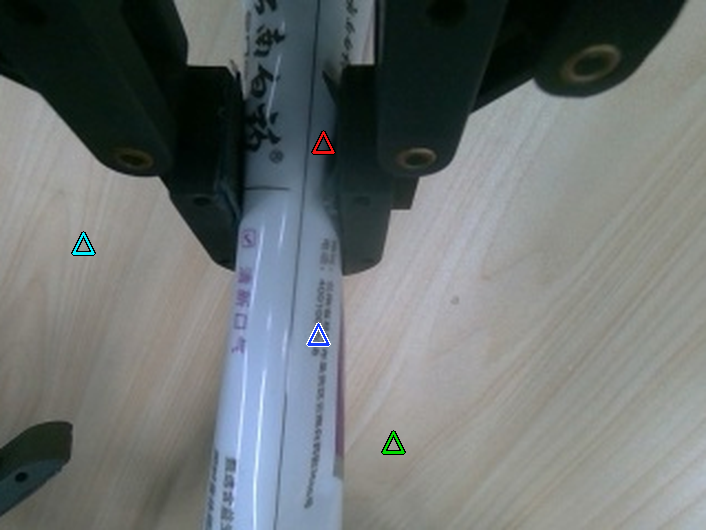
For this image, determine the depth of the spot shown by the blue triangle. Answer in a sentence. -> The distance between the camera and the spot shown by the blue triangle comes out to 0.09 m.
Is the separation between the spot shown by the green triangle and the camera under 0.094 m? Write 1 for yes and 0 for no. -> 0
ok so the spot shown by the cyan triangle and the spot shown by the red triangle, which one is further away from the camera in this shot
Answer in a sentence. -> When the spot shown by the cyan triangle and the spot shown by the red triangle are compared by camera distance, the farther is the spot shown by the cyan triangle.
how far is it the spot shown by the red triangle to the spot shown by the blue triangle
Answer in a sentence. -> The segment joining the spot shown by the red triangle and the spot shown by the blue triangle has a length of 0.03 m.
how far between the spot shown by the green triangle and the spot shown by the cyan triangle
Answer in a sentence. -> The straight-line distance between the spot shown by the green triangle and the spot shown by the cyan triangle is 0.16 m.
